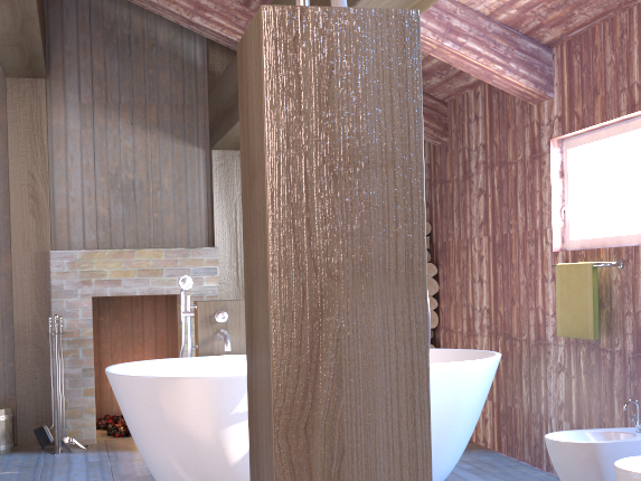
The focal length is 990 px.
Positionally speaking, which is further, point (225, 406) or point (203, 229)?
point (203, 229)

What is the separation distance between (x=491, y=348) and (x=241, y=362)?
1583 mm

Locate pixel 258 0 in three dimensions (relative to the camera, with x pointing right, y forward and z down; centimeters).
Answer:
(-38, 619, -148)

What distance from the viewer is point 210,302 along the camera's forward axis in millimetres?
5472

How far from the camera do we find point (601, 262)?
4.54 metres

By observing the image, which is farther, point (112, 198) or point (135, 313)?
point (135, 313)

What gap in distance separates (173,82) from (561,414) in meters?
3.55

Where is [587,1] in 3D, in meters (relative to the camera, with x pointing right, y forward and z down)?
(1.20, 4.55, -1.07)

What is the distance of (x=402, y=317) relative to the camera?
5.15 feet

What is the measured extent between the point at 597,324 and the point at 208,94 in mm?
3453

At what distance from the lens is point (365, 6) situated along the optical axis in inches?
135

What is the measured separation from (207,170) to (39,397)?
194cm

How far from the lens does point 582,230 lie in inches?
206

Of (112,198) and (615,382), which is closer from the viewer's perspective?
(615,382)

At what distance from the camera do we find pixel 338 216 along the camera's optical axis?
5.10 ft

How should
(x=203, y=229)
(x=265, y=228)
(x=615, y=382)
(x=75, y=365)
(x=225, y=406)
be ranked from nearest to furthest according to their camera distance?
(x=265, y=228)
(x=225, y=406)
(x=615, y=382)
(x=75, y=365)
(x=203, y=229)

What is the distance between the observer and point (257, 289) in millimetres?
1628

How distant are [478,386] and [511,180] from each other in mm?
1458

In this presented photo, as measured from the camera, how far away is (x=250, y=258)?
1.70 metres

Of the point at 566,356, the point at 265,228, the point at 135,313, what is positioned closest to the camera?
the point at 265,228

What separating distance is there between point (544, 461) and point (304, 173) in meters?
4.16

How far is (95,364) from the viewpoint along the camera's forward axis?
7.90 m

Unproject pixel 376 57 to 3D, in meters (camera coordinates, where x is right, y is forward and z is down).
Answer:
(0.09, 1.58, -0.29)
